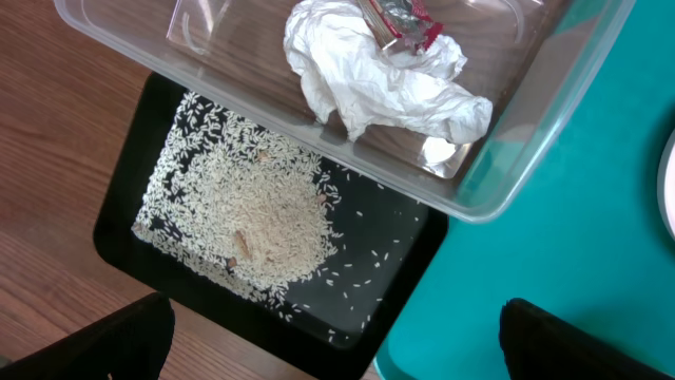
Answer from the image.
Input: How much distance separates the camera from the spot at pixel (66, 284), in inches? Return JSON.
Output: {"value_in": 14.3}
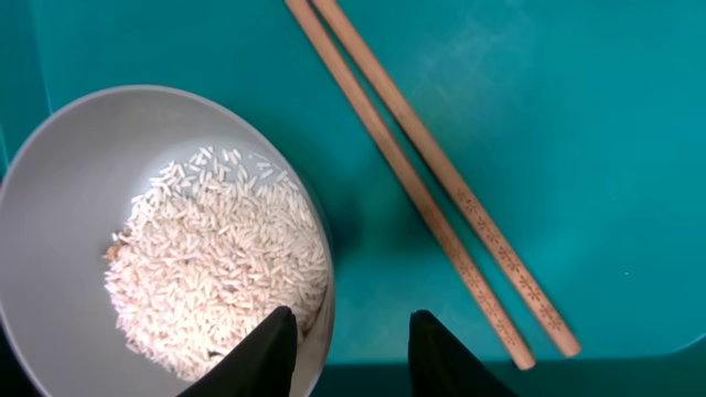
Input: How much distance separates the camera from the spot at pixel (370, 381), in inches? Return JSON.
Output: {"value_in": 5.7}
